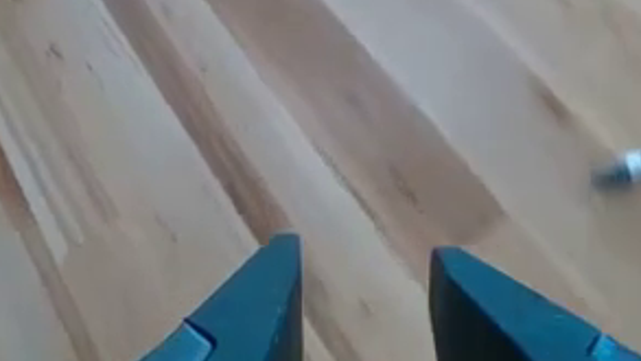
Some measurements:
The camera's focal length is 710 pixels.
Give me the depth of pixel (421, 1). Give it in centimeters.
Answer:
30.7 centimeters
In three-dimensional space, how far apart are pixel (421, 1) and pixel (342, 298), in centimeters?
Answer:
13.2 centimeters
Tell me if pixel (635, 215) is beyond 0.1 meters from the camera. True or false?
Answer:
true
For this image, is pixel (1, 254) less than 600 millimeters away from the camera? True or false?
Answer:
true
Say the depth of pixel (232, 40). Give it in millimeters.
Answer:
337 millimeters
